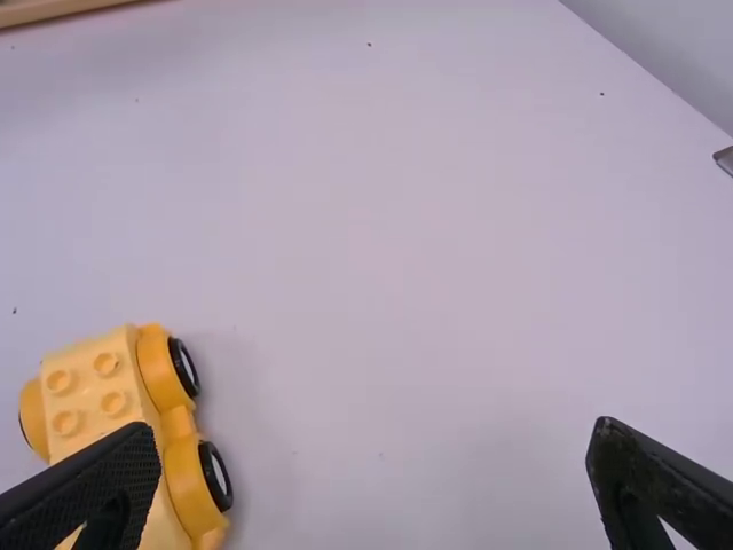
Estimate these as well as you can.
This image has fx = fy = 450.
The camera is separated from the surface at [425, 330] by twenty-two centimetres.
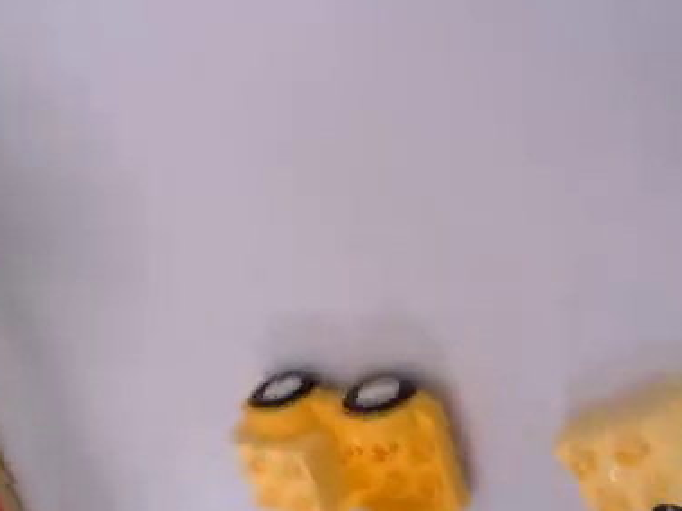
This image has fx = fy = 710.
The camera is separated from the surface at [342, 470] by twenty-eight centimetres.
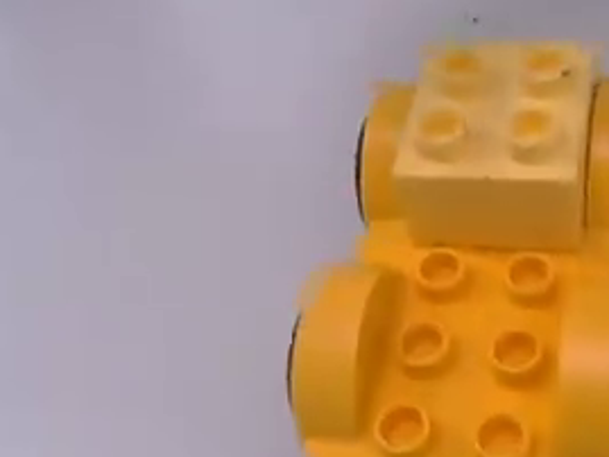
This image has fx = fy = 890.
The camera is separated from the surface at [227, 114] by twenty-four centimetres.
